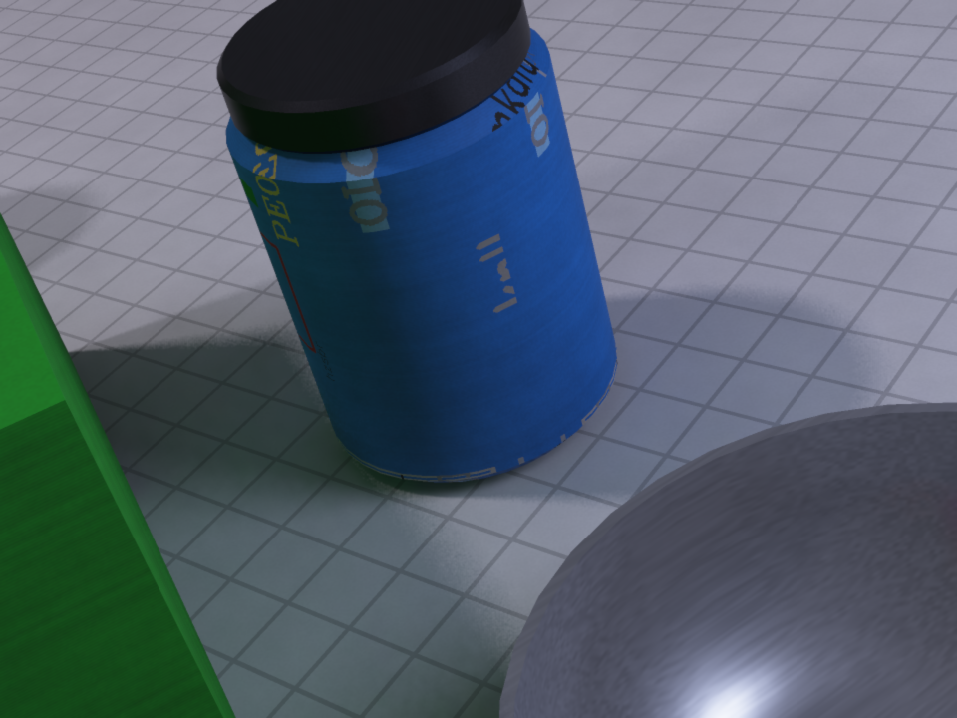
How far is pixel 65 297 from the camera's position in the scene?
23.19 inches

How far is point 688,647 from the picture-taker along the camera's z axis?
1.173 ft

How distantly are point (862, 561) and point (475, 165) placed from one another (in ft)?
0.435

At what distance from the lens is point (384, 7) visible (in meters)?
0.416

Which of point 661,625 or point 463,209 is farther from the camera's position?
point 463,209

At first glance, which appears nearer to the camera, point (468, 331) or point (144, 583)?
point (144, 583)

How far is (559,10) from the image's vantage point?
26.95 inches

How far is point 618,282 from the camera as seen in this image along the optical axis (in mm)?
515

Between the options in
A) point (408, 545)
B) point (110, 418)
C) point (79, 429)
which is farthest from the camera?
point (110, 418)

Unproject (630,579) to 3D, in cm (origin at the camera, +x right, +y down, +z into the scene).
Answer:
(3.4, 4.9, 35.2)

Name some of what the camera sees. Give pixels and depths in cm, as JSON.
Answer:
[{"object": "jar", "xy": [423, 226], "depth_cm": 39.7}]

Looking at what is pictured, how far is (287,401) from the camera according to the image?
0.505 m

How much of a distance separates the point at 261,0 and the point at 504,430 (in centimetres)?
40.1

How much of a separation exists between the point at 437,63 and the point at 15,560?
189 mm

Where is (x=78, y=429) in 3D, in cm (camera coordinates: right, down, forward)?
(-5.7, 1.0, 22.8)

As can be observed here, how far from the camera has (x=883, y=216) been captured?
0.509 metres

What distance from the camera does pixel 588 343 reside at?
44.6 cm

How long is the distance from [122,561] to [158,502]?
24.2 cm
